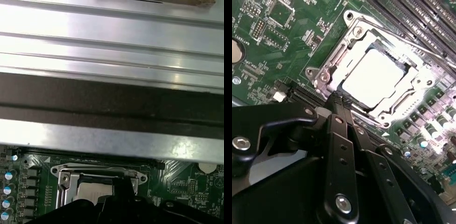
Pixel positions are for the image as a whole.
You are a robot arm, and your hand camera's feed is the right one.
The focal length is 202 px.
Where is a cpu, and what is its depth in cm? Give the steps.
Pixel: (377, 76)
Endpoints: (358, 100), (390, 59)
Apparent span = √((390 − 358)² + (100 − 59)²) = 52 px
Physical span ≈ 4.4 cm
Depth = focal length × physical span / apparent span = 202 × 4.4 / 52 = 17.1 cm
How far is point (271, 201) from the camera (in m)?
0.061
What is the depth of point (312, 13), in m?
0.157
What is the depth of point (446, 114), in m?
0.199
